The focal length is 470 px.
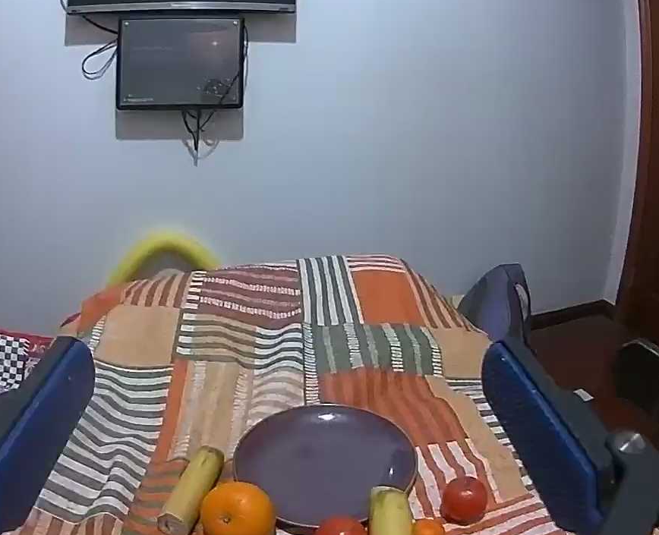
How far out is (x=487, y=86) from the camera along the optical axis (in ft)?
5.369

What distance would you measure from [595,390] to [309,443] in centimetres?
156.7

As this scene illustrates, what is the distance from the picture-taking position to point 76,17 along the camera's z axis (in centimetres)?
116.3

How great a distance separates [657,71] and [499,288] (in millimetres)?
1337

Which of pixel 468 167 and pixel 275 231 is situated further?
pixel 468 167

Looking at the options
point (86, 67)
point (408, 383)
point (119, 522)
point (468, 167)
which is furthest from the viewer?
point (468, 167)

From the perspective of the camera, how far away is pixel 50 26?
1147 millimetres

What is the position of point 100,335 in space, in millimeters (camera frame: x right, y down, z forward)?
(-345, 113, 649)

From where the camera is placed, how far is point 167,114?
1.355 metres

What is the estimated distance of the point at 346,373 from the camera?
0.660 metres

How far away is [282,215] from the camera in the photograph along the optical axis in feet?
5.153

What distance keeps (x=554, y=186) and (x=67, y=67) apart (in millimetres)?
1969

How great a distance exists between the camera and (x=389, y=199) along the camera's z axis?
166.2cm

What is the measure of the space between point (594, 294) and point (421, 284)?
1.740 metres

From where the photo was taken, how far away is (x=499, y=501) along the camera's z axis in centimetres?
42.6

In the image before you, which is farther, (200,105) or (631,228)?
(631,228)

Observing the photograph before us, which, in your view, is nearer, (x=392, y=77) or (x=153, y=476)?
(x=153, y=476)

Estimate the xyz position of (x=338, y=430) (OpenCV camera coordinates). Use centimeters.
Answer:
(1.3, 19.5, 53.3)

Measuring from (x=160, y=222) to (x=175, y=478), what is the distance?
1154mm

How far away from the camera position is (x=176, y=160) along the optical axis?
1412 mm

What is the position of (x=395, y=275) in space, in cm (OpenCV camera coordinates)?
(13.4, 1.7, 94.0)

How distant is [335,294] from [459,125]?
3.570ft

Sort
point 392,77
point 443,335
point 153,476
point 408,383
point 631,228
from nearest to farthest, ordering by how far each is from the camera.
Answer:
1. point 153,476
2. point 408,383
3. point 443,335
4. point 392,77
5. point 631,228
